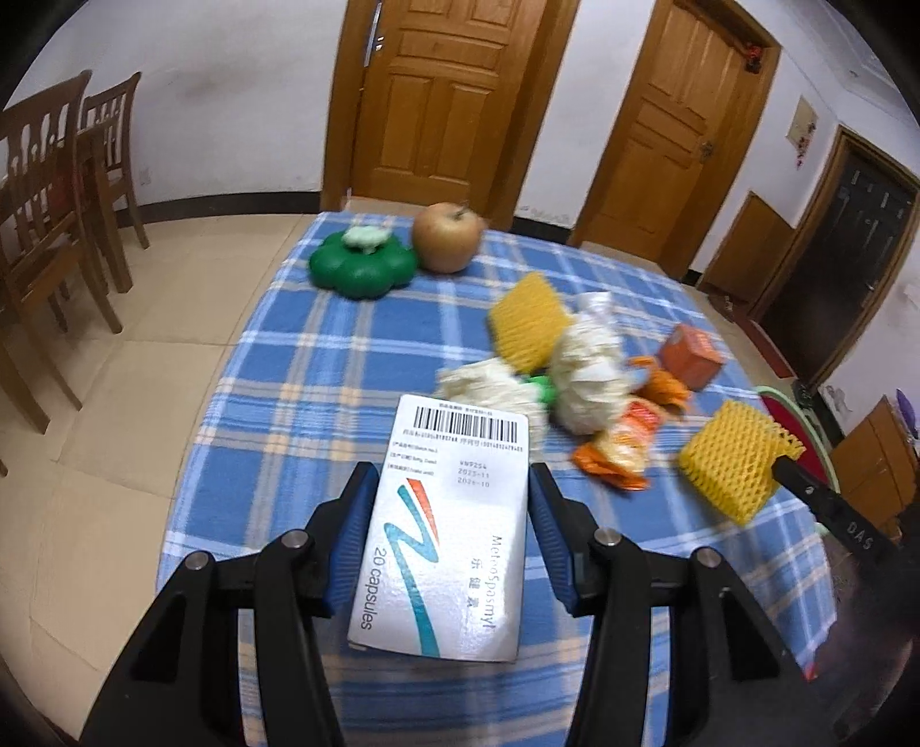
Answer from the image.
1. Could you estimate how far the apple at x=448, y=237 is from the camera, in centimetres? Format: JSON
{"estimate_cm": 29.3}
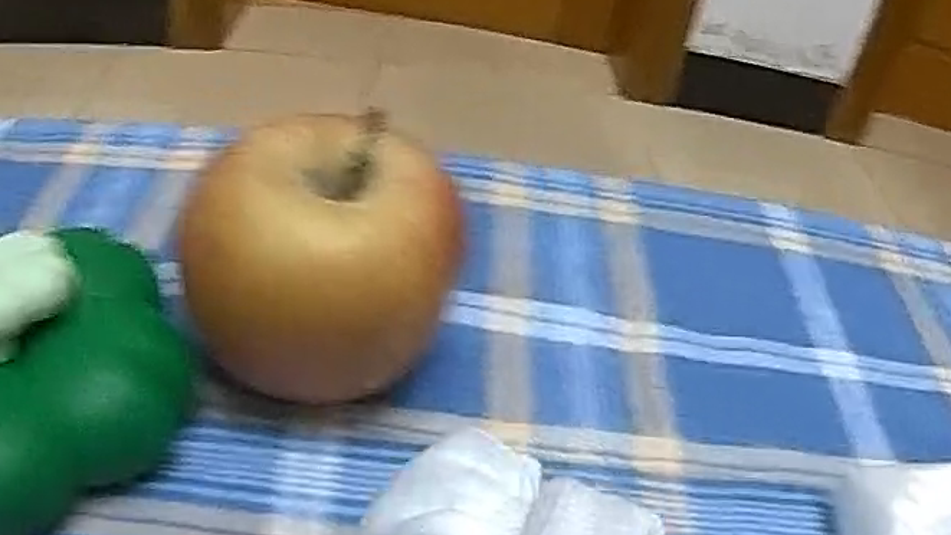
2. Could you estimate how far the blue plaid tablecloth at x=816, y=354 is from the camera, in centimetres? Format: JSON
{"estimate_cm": 26.8}
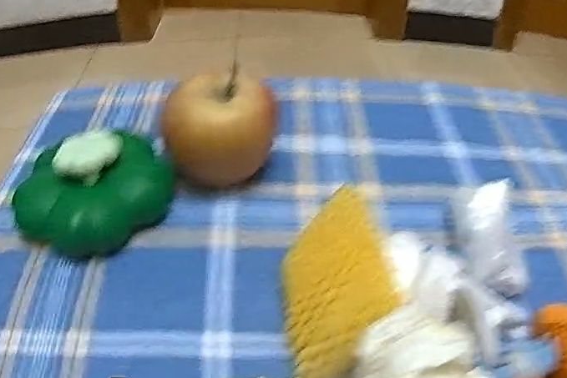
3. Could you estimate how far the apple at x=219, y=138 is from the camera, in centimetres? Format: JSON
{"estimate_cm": 26.7}
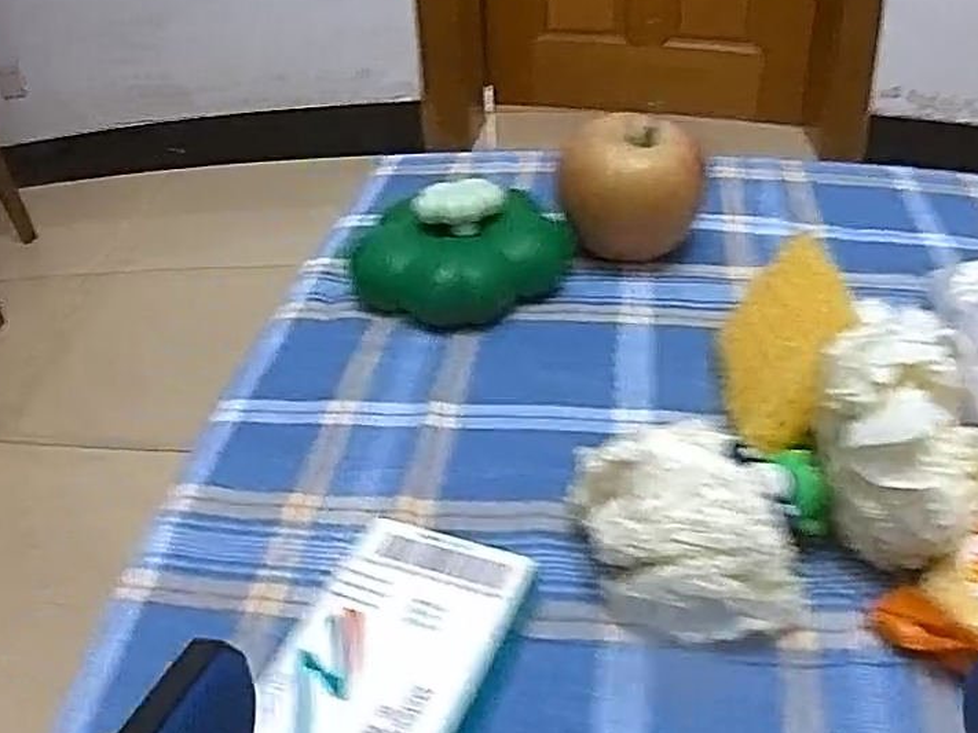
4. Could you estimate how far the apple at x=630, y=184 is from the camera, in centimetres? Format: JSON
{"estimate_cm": 34.9}
